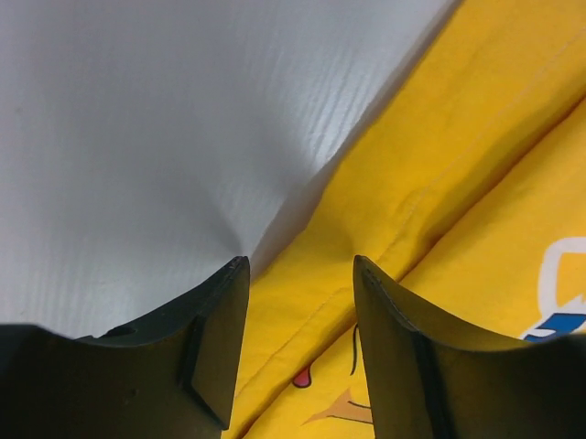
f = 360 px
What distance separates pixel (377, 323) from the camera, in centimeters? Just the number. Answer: 10.2
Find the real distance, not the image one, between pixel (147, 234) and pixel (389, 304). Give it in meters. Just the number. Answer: 0.094
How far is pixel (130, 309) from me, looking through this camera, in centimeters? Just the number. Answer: 15.5
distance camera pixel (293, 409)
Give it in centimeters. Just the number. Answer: 22.2
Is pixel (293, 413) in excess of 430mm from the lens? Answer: No
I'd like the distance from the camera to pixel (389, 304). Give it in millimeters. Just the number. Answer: 93
